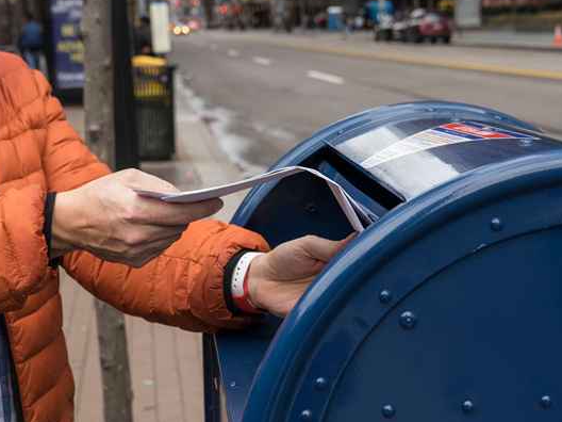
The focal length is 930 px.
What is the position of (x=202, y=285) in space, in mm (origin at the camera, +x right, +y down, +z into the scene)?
(-170, 160, 2025)

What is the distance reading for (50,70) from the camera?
17914 mm

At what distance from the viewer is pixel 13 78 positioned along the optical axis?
2021 millimetres

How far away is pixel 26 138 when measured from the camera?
1972 millimetres

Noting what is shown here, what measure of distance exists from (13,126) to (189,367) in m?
3.39

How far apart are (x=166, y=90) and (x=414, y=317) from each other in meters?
10.4

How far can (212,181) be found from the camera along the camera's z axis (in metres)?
10.5

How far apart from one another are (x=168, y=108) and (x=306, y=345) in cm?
1053

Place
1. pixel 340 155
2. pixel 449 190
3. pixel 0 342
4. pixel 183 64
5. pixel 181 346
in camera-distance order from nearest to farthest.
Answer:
pixel 449 190
pixel 0 342
pixel 340 155
pixel 181 346
pixel 183 64

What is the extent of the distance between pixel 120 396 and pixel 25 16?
2445cm

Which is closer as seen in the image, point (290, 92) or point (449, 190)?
point (449, 190)

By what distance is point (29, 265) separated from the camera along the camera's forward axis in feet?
4.94

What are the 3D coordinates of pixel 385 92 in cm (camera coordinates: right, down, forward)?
(224, -253, 1988)

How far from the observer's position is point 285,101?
19.4 m

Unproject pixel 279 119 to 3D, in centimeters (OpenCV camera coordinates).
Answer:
(-3, -162, 1664)

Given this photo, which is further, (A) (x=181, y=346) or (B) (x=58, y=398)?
(A) (x=181, y=346)

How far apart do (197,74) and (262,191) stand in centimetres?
2752

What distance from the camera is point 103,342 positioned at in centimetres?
332

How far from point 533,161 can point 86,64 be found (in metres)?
2.15

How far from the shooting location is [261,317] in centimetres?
209

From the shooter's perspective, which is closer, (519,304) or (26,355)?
(519,304)

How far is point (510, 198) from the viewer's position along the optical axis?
1.45 meters

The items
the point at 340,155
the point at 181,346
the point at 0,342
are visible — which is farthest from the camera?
the point at 181,346
